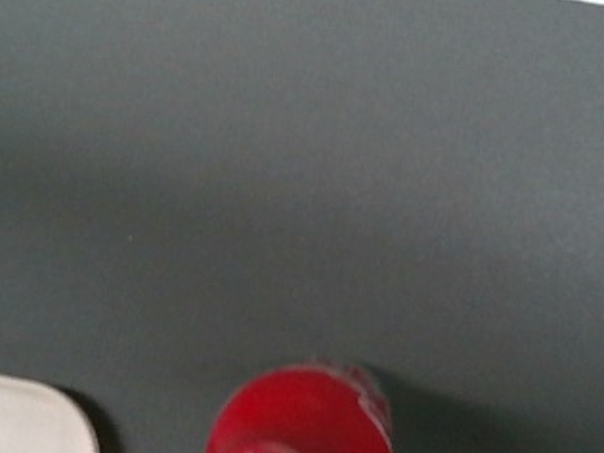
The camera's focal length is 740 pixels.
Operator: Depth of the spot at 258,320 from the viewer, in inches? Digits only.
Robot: 11.7
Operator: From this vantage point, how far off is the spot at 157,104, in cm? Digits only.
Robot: 31.5
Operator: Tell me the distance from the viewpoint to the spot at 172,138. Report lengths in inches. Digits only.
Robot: 12.3
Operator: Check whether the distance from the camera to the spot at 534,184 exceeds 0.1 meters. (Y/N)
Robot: Y
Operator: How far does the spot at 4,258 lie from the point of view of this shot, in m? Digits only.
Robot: 0.313
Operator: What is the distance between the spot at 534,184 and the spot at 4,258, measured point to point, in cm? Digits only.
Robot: 22.1
